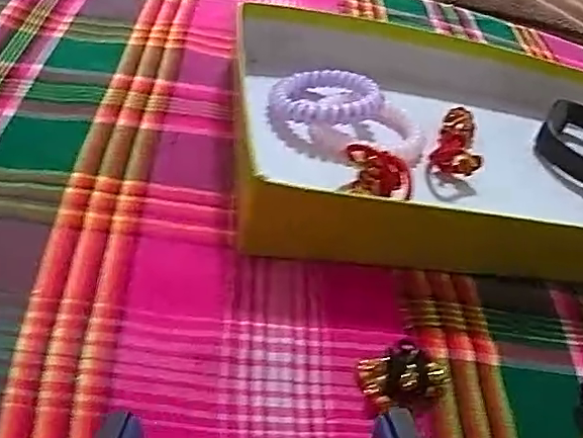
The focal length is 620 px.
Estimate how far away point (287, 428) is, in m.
0.176
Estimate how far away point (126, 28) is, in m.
0.325
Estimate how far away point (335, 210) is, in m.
0.206
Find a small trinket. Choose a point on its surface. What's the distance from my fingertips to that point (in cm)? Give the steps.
Where the fingertips would meet: pixel (261, 425), depth ≈ 13.1 cm
Small trinket: pixel (407, 379), depth ≈ 18.4 cm
Ahead = object depth − fingertip depth = 18.4 − 13.1 = 5.3 cm
Right of the fingertips ≈ 4.4 cm
Down from the fingertips ≈ 0.1 cm
Straight-line distance = √(ahead² + right² + down²) = √(5.3² + 4.4² + 0.1²) = 6.9 cm
